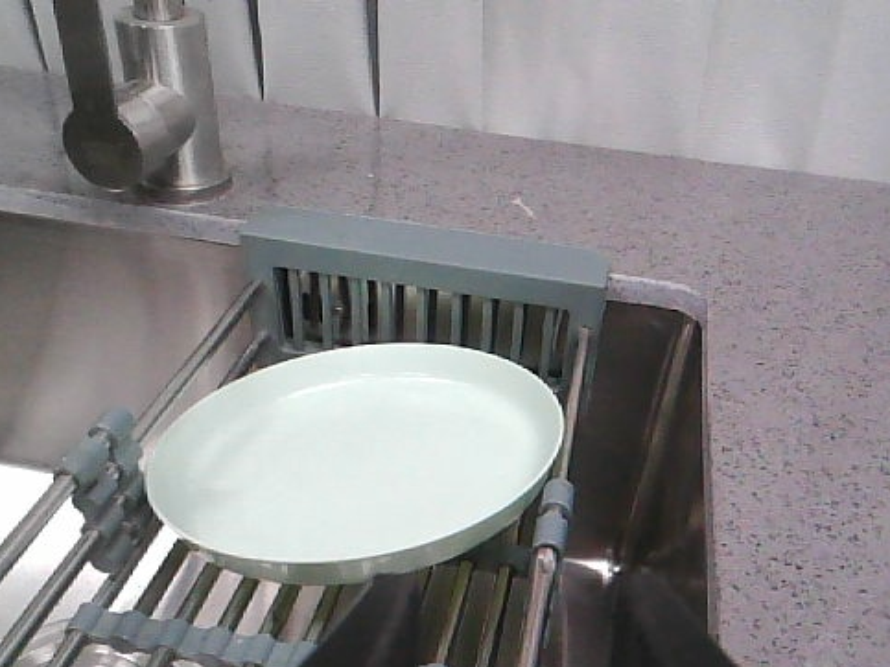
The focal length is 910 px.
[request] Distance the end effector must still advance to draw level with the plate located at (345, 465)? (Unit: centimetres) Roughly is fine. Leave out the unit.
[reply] 29
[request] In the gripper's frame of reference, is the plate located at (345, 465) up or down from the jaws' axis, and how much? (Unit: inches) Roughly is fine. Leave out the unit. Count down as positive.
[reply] 4
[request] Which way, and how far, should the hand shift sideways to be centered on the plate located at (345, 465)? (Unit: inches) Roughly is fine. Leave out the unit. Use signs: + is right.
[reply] -3
